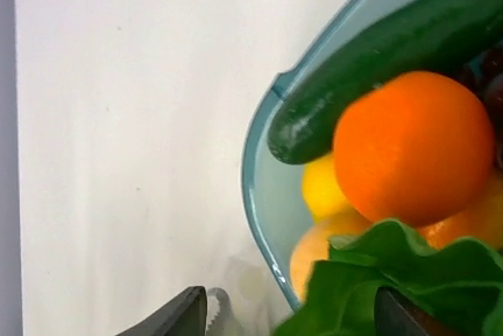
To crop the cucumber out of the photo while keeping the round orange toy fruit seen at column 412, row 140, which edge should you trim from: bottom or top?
Top.
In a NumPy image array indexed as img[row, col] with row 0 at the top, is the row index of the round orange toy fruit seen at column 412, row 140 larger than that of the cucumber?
Yes.
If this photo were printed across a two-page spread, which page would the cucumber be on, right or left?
Right.
